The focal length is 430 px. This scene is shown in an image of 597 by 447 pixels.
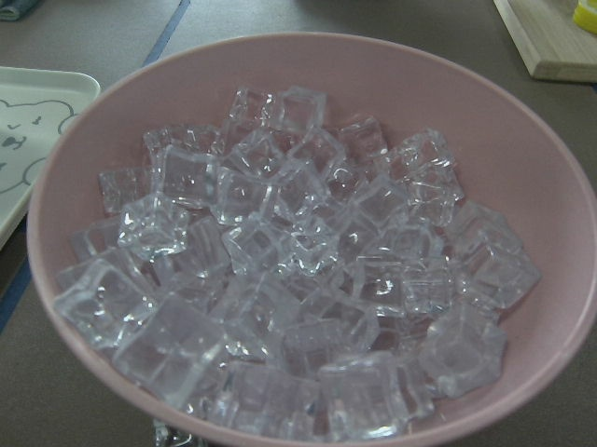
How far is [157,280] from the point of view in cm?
16.0

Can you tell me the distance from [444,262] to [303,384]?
8.6 centimetres

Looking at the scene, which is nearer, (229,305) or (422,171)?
(229,305)

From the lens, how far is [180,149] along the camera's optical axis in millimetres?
197

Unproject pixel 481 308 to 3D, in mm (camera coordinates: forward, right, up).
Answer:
(173, 73, -33)

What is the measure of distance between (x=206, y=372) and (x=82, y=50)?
376 mm

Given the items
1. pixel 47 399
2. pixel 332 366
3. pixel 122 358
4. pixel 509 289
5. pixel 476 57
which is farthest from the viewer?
pixel 476 57

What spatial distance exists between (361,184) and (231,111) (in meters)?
0.080

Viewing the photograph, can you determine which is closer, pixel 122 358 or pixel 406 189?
pixel 122 358

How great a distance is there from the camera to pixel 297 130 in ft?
0.755

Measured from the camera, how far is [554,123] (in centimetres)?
34.5

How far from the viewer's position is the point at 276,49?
228 mm

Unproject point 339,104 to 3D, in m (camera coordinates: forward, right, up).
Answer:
(0.242, 0.022, 0.068)

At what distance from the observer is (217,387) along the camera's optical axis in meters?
0.124

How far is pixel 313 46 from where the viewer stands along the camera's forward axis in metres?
0.228

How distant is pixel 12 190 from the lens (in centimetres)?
27.7

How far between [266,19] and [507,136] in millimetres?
328

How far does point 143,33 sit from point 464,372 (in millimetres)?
417

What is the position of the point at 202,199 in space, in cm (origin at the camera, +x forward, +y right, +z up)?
(18.9, -4.2, 1.2)

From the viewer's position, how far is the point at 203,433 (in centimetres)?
10.1

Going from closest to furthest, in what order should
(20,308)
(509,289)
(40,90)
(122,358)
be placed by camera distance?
(122,358) → (509,289) → (20,308) → (40,90)

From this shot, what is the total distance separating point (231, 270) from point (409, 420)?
3.34 inches

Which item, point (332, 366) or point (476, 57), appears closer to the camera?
point (332, 366)
